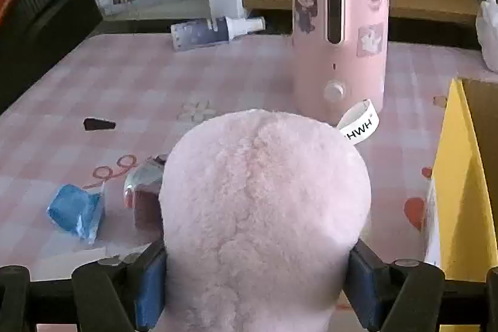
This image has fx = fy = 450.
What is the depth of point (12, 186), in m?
0.365
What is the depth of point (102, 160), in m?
0.386
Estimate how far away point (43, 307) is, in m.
0.080
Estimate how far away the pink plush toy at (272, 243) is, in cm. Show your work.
Actual span: about 5.1 cm
Endpoints: (163, 237), (351, 248)
Apparent span = sqrt((351 - 163)^2 + (248 - 237)^2) = 188 px
Distance = focal length * actual span / apparent span = 450 * 5.1 / 188 = 12.2 cm
